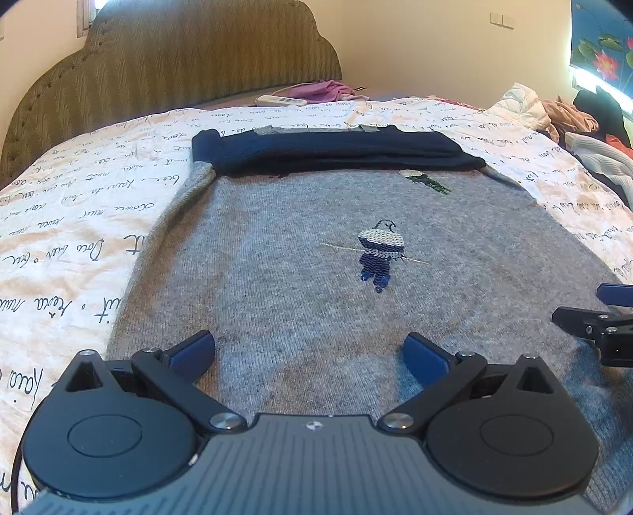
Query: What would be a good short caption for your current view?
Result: Grey knitwear laid out on a bed
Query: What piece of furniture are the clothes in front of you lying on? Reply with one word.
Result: Bed
Query: Say which is nearer to the lens: the script-printed quilt located at x=79, y=222 or the grey knitted sweater located at x=301, y=254. Use a full sentence.
Result: Measured from the camera, the closer of the script-printed quilt located at x=79, y=222 and the grey knitted sweater located at x=301, y=254 is the grey knitted sweater.
Query: i need the depth for pixel x=221, y=101
Use a full sentence.
Result: Pixel x=221, y=101 is at a depth of 105.2 centimeters.
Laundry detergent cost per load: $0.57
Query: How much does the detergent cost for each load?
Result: $0.57 per load
Query: Does the camera see pixel x=155, y=279 from a shorter distance than pixel x=395, y=222?
Result: Yes.
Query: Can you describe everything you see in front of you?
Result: A grey knitted garment with a beaded figure on it is spread out on a bed, with a dark navy piece of fabric lying across its top. The bed has a white cover printed with cursive writing and a tufted, curved headboard, and more clothes are piled at the far right. My black and blue gripper fingers are visible along the bottom and right edges.
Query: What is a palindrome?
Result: A palindrome is a word or phrase that reads the same forwards and backwards, such as "level".
